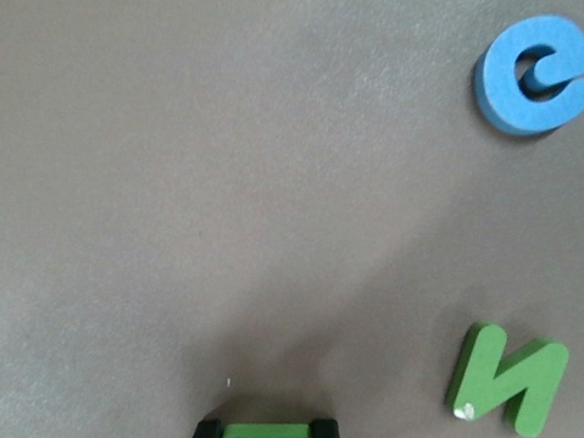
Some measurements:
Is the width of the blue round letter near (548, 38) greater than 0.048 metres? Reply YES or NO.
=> NO
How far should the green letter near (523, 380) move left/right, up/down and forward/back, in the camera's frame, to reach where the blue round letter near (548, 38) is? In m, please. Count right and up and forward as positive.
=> [0.001, 0.100, -0.014]
